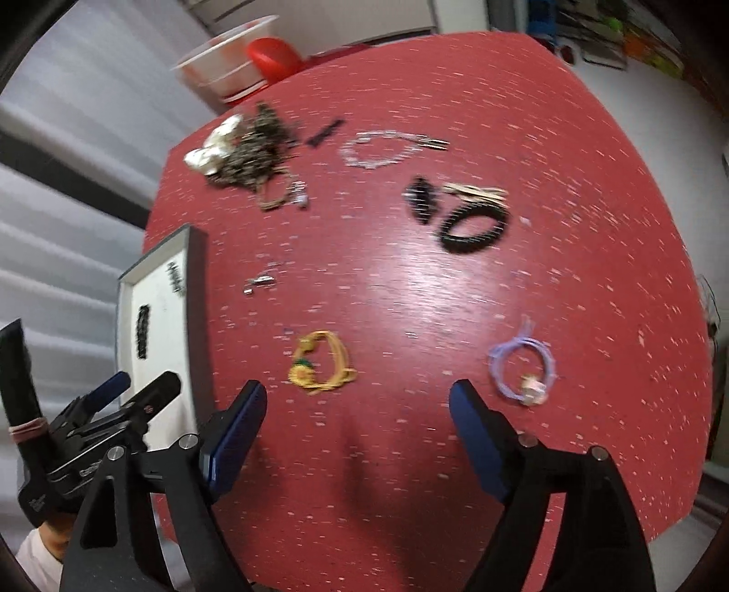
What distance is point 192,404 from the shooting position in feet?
0.78

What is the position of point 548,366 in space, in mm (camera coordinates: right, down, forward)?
(146, 42, 175)

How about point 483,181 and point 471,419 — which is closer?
point 471,419

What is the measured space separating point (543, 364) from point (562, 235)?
0.12 metres

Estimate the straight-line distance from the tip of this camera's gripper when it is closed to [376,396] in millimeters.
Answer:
98

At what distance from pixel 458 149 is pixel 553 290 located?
0.545 ft

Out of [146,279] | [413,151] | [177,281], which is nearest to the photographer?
[413,151]

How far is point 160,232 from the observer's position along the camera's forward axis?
1.237ft

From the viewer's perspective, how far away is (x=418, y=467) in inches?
7.81

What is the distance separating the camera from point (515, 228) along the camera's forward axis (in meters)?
0.21

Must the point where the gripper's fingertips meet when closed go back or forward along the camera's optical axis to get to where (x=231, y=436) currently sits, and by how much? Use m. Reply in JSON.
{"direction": "back", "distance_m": 0.050}

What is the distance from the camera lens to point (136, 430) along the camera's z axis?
0.11 metres

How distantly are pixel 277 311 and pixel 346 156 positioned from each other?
183mm

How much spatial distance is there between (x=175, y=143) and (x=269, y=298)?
81.1 centimetres

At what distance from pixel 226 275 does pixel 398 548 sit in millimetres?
339

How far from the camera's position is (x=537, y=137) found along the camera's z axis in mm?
211

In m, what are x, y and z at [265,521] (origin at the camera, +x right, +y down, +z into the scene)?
(-0.099, 0.227, 0.229)

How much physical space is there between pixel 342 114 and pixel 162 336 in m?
0.38

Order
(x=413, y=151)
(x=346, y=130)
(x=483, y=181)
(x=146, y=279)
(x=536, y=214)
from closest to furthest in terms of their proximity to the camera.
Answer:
1. (x=536, y=214)
2. (x=483, y=181)
3. (x=413, y=151)
4. (x=346, y=130)
5. (x=146, y=279)

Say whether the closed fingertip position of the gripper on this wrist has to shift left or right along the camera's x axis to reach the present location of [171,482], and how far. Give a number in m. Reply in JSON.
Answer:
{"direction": "left", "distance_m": 0.053}

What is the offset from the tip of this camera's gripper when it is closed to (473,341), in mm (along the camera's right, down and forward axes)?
(90, -13, 76)

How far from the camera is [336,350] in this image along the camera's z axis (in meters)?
0.23

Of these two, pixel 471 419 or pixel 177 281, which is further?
pixel 177 281

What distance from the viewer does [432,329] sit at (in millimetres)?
217

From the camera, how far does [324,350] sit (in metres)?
0.24

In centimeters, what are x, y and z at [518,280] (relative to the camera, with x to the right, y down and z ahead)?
(13.2, -2.5, 20.0)
